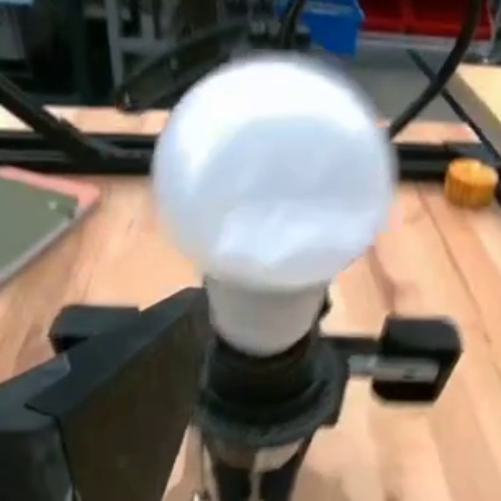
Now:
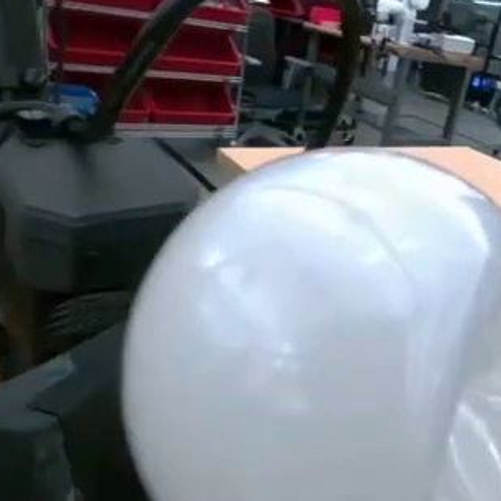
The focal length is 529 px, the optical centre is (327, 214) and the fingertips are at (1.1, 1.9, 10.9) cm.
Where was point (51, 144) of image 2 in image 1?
[263, 51]
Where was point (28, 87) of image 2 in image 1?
[265, 5]
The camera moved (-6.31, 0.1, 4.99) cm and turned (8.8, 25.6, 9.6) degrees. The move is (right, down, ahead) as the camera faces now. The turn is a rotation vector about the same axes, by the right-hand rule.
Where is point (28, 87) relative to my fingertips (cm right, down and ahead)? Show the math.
In image 1: (265, 5)
Lens distortion: small
With the camera's turn undone = (265, 5) rotated by (-8.8, -25.6, -9.6) degrees = (-31, 102)
Shift in x = -31 - 28 = -59 px
Pixels from centre = -31 - 327 = -358 px
Depth = (focal length * move right - pixels from centre * move ahead) / shift = (529 * (-6.31) - (-358) * 4.99) / (-59) = (-3337.99 - (-1786.42)) / (-59) = -1551.57 / (-59) = 26.3 cm
Right of the camera ≈ -15.0 cm
Down from the camera ≈ -6.4 cm
From the fingertips = (right, down, depth) - fingertips = (-15.0, -6.4, 26.3) - (1.1, 1.9, 10.9) = (-16.1, -8.3, 15.4) cm
Between the fingers? no
